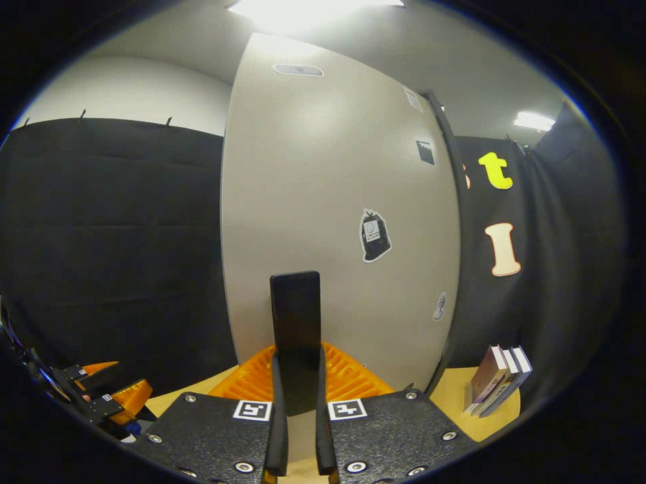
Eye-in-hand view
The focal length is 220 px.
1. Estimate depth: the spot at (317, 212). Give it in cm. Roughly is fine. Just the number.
17
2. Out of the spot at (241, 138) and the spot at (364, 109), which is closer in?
spot at (241, 138)
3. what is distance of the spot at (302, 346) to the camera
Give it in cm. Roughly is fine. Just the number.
13
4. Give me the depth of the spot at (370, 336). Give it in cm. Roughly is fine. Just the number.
20
